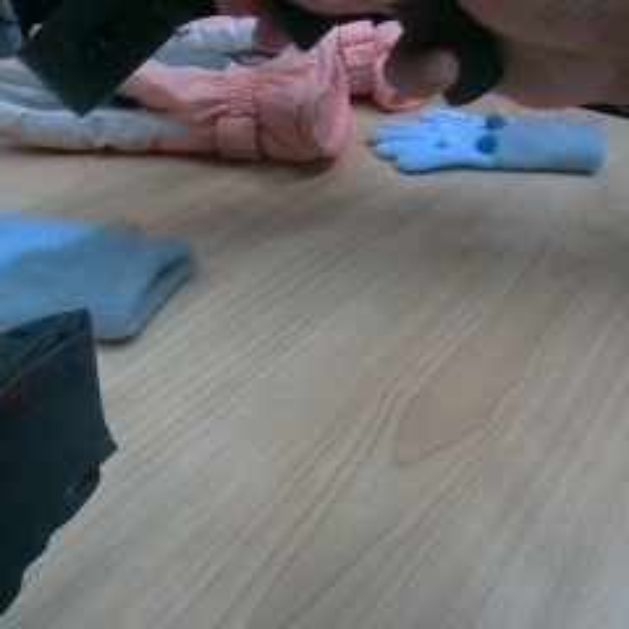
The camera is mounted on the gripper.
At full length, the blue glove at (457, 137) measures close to 5.3 inches.
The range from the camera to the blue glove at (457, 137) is 13.2 inches.
